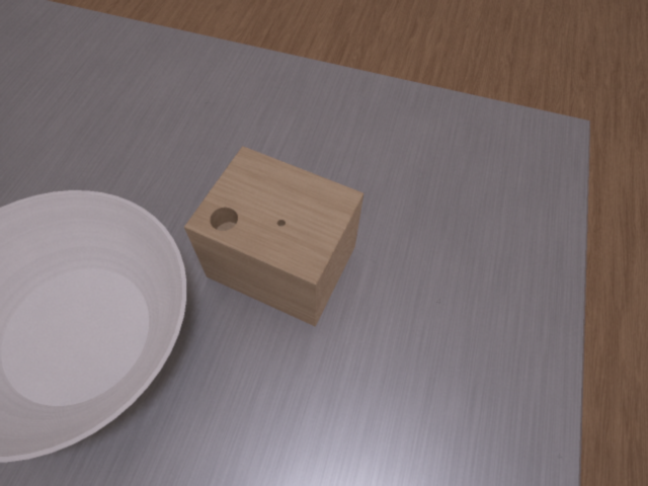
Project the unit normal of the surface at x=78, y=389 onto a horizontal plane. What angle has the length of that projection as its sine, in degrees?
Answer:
0 degrees
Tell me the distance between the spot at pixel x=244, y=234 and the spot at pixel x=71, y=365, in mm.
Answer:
131 millimeters
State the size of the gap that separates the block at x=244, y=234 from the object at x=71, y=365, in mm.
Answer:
8 millimeters
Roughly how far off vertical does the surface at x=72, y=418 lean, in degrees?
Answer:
36 degrees
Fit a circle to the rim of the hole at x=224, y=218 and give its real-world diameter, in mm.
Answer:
15 millimeters
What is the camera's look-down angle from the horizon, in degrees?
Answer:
61 degrees
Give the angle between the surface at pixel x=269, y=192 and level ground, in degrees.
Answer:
0 degrees
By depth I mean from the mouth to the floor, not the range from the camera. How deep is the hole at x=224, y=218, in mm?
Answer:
16 millimeters
